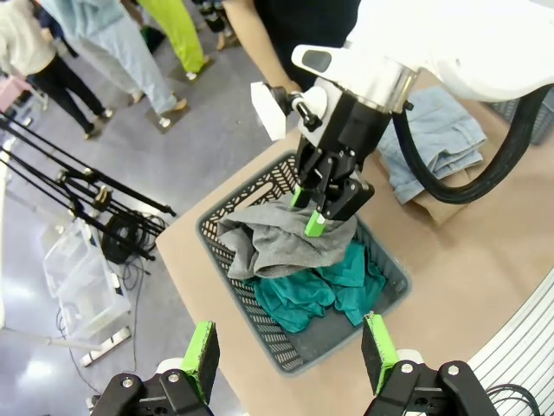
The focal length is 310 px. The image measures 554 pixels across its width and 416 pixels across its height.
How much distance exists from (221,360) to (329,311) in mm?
228

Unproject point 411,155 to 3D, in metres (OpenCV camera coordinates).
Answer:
(0.140, -0.057, 0.300)

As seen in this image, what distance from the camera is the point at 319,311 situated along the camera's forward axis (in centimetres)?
49.5

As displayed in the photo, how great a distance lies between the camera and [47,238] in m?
2.21

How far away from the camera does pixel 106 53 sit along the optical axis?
6.273ft

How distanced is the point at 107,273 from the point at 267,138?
1249 mm

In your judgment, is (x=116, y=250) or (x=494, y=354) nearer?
(x=494, y=354)

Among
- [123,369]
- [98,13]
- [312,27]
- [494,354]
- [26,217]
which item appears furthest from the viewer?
[26,217]

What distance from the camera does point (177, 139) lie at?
2072 millimetres

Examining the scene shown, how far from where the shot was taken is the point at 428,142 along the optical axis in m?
0.48

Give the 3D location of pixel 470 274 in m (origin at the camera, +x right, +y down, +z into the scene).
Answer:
(0.341, 0.111, 0.470)

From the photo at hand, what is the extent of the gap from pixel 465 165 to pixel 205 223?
0.47 m

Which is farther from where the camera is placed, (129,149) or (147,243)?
(129,149)

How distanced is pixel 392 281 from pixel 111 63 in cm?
250.2

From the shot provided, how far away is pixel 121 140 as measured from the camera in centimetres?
230.0

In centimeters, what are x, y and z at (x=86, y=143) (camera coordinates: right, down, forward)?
(-175.6, -62.1, 249.1)

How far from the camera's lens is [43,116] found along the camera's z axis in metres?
3.20

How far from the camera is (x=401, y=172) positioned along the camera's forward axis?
528 millimetres

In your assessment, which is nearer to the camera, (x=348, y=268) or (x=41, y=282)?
(x=348, y=268)

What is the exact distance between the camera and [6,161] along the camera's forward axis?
3.894 feet

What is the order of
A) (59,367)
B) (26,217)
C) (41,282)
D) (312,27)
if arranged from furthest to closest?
(26,217), (41,282), (59,367), (312,27)

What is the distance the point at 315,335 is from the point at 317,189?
28.8 centimetres

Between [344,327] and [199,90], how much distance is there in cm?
214.8
